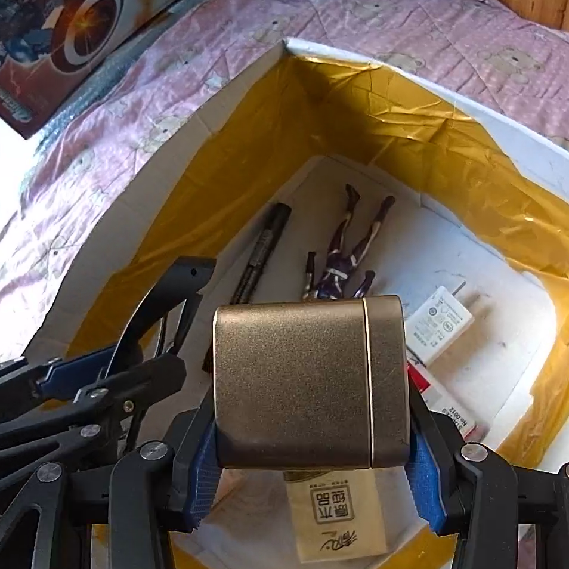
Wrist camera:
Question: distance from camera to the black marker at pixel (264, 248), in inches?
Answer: 10.5 inches

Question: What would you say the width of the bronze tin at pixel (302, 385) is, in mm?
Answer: 52 millimeters

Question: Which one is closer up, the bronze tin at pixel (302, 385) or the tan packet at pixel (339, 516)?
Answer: the bronze tin

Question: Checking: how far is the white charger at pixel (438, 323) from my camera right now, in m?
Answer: 0.212 meters

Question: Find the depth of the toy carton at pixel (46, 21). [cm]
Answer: 34.4 centimeters

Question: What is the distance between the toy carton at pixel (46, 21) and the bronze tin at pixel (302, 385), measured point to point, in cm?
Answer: 64.5 centimeters

